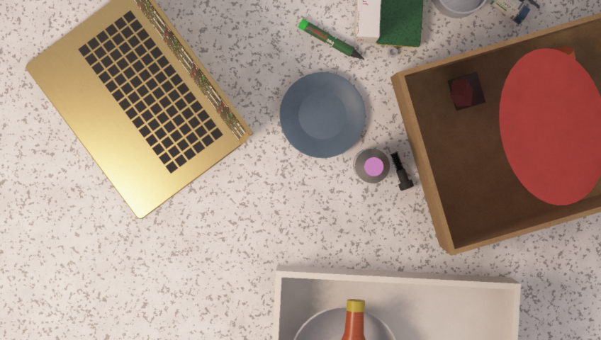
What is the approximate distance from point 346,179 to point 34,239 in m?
0.543

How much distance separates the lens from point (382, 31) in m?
2.709

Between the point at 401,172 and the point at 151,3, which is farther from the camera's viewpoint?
the point at 401,172

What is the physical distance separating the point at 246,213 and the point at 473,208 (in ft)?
1.267

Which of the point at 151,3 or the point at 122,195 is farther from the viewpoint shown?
the point at 122,195

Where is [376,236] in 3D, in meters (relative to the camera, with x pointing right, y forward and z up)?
(0.130, 2.742, -0.113)

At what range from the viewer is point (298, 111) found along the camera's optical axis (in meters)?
2.734

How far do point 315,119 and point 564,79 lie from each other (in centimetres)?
43.6

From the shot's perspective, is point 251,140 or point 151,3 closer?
point 151,3

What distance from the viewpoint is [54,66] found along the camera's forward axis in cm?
272.6

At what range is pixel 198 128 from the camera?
8.945ft

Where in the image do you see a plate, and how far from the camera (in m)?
[552,126], 2.535 m

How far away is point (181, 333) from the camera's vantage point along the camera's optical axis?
2.747 meters

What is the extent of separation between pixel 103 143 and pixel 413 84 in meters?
0.536

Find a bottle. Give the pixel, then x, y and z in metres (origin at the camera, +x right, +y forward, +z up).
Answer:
[371, 165], at (0.113, 2.559, 0.007)

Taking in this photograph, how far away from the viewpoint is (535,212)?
2738 mm

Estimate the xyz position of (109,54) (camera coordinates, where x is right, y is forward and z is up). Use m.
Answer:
(-0.324, 2.725, 0.195)

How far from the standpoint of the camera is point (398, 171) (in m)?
2.721

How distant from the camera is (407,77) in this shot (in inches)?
107.62
